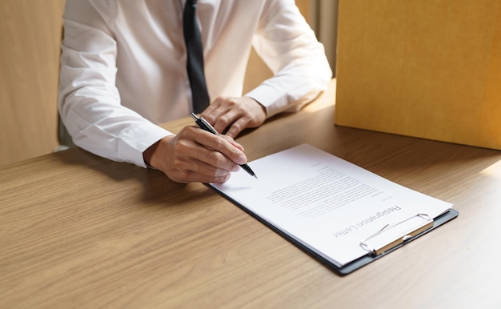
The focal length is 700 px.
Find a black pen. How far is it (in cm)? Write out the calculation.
Pixel: (213, 130)
Opposite edges: (192, 113), (257, 178)
Apparent size = sqrt((257 - 192)**2 + (178 - 113)**2) = 92 px
Actual size ~ 14.8 cm
Depth = focal length * actual size / apparent size = 700 * 14.8 / 92 = 112.6 cm
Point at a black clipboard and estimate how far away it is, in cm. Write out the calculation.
Pixel: (370, 251)
Opposite edges: (207, 184), (457, 215)
Apparent size = sqrt((457 - 207)**2 + (215 - 184)**2) = 252 px
Actual size ~ 33.5 cm
Depth = focal length * actual size / apparent size = 700 * 33.5 / 252 = 93.1 cm
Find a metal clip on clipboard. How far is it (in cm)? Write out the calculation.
Pixel: (396, 234)
Opposite edges: (363, 248), (431, 218)
Apparent size = sqrt((431 - 363)**2 + (248 - 218)**2) = 74 px
Actual size ~ 10.0 cm
Depth = focal length * actual size / apparent size = 700 * 10.0 / 74 = 94.6 cm
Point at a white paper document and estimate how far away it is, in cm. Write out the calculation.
Pixel: (326, 202)
Opposite edges: (210, 185), (448, 209)
Apparent size = sqrt((448 - 210)**2 + (209 - 185)**2) = 239 px
Actual size ~ 35.1 cm
Depth = focal length * actual size / apparent size = 700 * 35.1 / 239 = 102.8 cm
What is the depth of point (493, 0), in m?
1.075
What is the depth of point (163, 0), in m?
1.502
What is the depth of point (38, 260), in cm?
93.5
